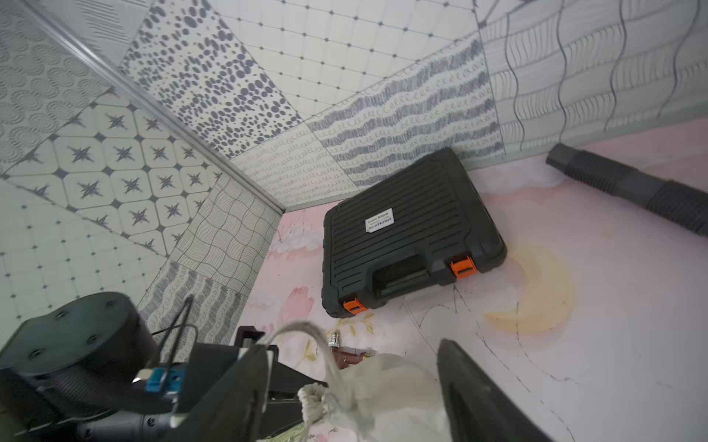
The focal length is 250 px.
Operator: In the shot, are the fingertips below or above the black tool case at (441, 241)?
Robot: Below
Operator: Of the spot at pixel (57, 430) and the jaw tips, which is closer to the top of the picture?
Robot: The jaw tips
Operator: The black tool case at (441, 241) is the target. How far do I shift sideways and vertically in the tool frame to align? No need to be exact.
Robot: Right by 16 cm and down by 15 cm
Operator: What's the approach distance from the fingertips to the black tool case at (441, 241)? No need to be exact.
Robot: 32 cm
